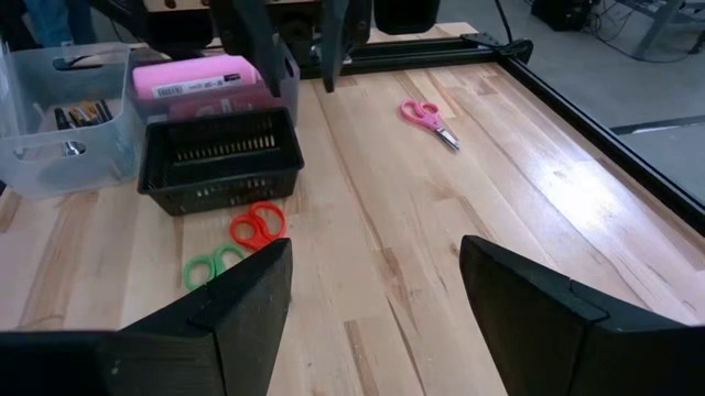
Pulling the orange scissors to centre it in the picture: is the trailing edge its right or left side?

left

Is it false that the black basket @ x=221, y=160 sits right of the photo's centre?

yes

